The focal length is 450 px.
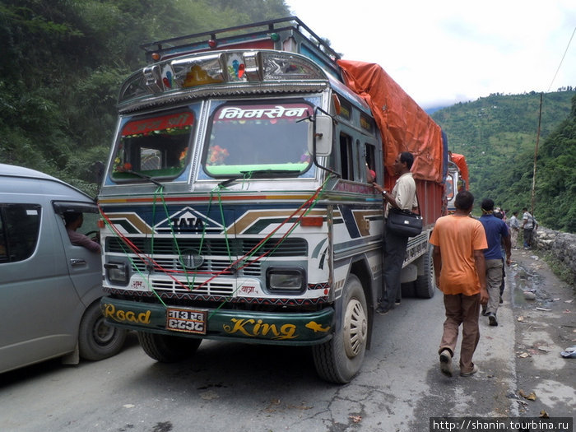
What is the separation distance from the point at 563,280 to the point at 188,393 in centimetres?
913

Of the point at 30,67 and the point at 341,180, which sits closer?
the point at 341,180

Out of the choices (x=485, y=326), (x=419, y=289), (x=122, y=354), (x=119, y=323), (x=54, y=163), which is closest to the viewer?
(x=119, y=323)

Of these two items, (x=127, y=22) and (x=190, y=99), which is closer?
(x=190, y=99)

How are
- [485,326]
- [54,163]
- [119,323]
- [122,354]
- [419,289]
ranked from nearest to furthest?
[119,323]
[122,354]
[485,326]
[419,289]
[54,163]

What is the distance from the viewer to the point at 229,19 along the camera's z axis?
25172 mm

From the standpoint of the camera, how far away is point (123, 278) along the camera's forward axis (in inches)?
167

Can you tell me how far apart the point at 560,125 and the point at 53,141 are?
4213cm

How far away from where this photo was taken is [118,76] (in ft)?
49.4

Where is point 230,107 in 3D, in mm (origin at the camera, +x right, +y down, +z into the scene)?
(-525, -997, 4164)

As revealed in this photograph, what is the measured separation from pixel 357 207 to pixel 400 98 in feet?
7.80

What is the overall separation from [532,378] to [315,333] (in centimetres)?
258

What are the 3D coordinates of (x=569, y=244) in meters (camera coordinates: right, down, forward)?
(6.57, 0.67, 10.58)

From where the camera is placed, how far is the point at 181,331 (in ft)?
12.5

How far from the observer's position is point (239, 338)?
3.67m

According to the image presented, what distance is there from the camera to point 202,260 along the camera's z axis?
3.89 m

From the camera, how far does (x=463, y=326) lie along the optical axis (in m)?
4.64

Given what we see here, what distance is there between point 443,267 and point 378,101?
233cm

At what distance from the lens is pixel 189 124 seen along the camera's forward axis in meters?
4.25

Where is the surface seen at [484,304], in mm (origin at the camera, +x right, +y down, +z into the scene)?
(1999, 905, 4621)

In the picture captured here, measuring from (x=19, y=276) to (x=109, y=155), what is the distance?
56.4 inches

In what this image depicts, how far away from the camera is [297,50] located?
14.9 ft

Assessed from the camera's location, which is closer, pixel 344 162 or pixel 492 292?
pixel 344 162
